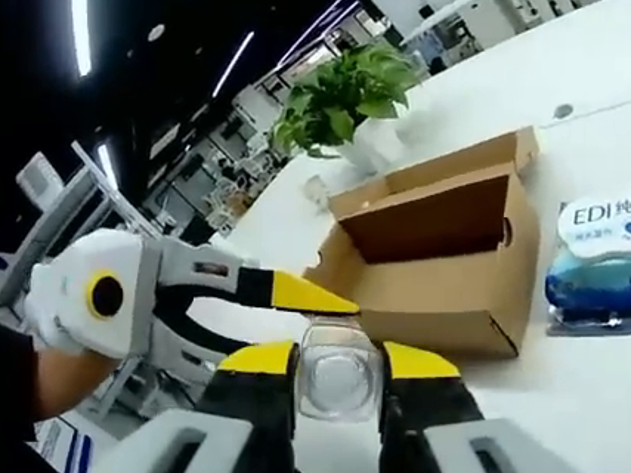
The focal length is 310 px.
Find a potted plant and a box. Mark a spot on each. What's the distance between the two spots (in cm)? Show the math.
Potted plant: at (358, 87), depth ≈ 67.2 cm
Box: at (433, 244), depth ≈ 40.4 cm
Offset across the image ≈ 32.2 cm
Depth offset = 67.2 - 40.4 = 26.8 cm
Distance = √(offset across the image² + depth offset²) = √(32.2² + 26.8²) = 41.9 cm
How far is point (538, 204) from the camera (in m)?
0.328
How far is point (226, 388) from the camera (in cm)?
6.5
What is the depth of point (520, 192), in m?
0.272
